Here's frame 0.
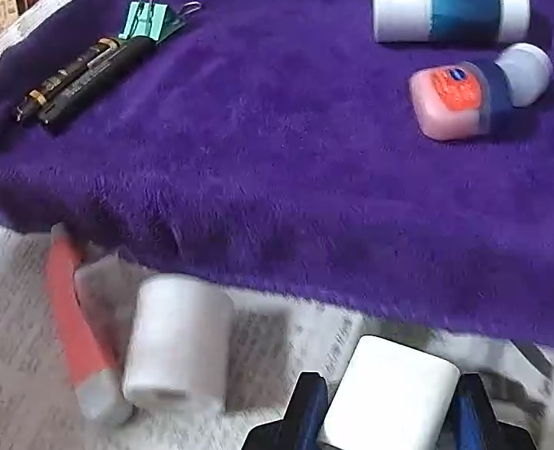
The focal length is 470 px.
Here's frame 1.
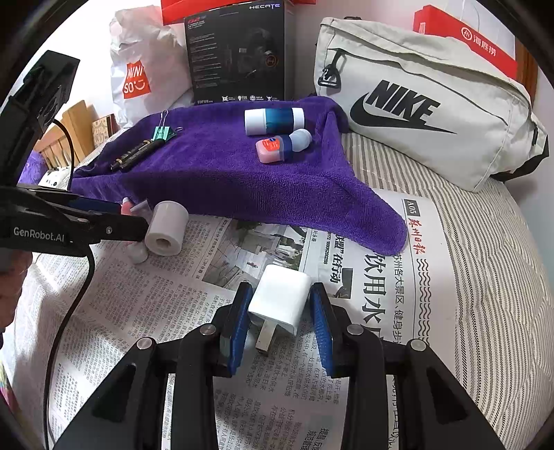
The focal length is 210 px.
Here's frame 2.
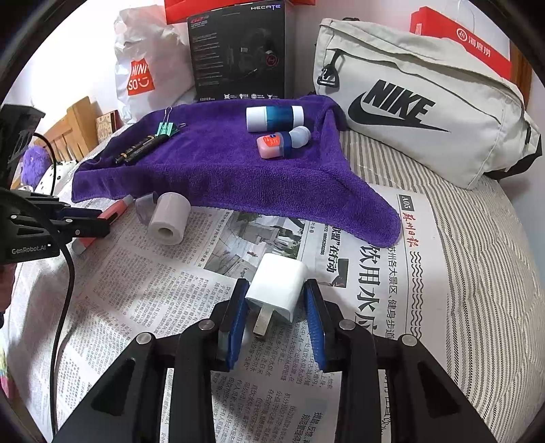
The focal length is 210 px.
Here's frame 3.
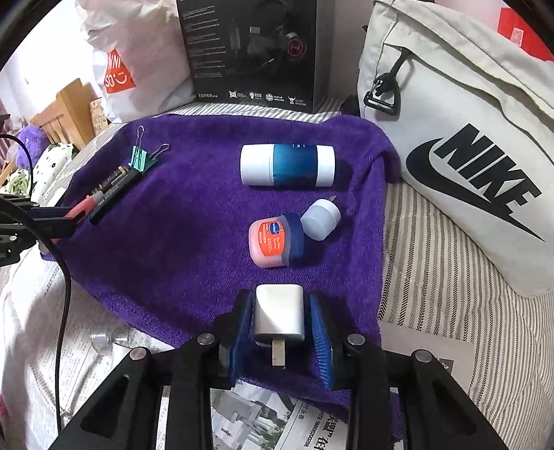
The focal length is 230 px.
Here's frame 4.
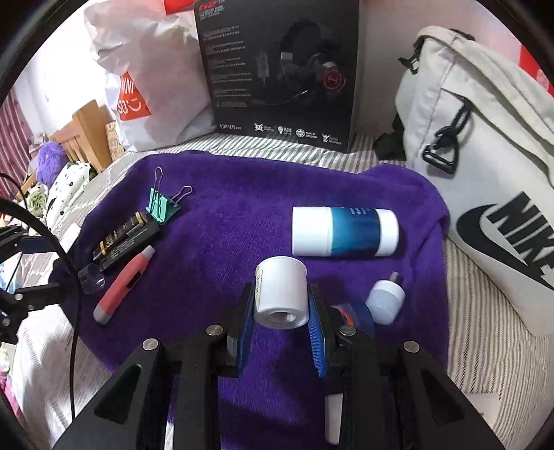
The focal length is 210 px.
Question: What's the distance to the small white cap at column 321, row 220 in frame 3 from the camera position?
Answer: 5.9 inches

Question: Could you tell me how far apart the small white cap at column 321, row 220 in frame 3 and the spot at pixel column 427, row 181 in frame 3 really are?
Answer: 4.4 inches

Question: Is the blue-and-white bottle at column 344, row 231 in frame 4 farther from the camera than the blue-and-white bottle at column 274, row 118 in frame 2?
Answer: No

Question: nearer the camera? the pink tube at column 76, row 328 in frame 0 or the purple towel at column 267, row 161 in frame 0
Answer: The pink tube

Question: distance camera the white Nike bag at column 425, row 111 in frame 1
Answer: 7.1 inches

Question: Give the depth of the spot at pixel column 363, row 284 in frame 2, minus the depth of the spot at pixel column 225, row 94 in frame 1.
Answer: -9.4 inches

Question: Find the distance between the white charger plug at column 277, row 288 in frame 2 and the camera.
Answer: 4.0 inches

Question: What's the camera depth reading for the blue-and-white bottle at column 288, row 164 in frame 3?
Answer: 6.8 inches

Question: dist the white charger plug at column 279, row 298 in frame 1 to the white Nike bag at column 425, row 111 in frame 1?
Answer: 10.4 inches

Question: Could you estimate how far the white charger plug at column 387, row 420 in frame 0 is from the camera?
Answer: 3.7 inches

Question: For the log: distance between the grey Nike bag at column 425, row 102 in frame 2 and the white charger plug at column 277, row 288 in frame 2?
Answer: 10.7 inches

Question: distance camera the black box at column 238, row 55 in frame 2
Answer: 11.8 inches

